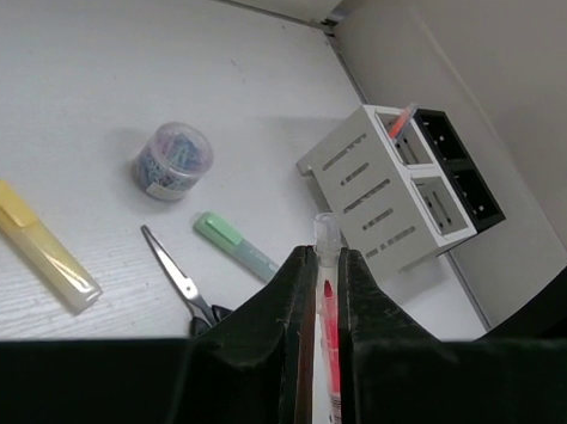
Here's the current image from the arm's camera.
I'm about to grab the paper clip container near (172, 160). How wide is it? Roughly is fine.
~8 cm.

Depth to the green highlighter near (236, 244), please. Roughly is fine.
~47 cm.

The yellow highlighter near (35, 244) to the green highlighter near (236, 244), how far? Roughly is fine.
~17 cm.

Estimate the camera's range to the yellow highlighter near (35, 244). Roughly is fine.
~34 cm.

